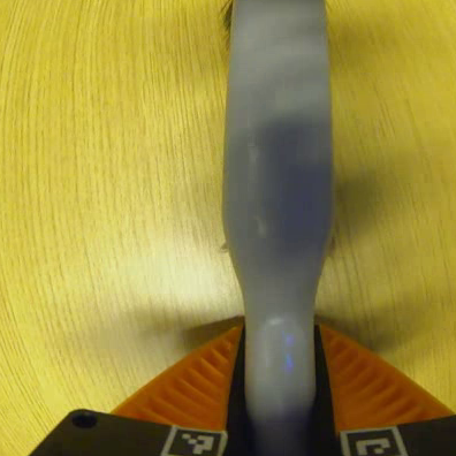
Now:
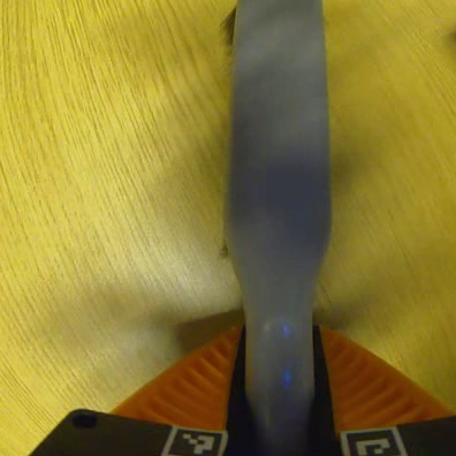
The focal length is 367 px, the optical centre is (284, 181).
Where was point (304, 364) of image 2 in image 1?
on the gripper
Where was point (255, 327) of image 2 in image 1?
on the gripper
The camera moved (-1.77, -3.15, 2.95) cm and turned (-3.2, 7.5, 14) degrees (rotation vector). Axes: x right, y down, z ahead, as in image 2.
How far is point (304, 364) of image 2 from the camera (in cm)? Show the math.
Match in image 1: it moves with the camera, so can't triangulate
Estimated depth ≈ 9.2 cm
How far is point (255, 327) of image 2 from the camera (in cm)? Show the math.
Match in image 1: it moves with the camera, so can't triangulate
Estimated depth ≈ 9.7 cm
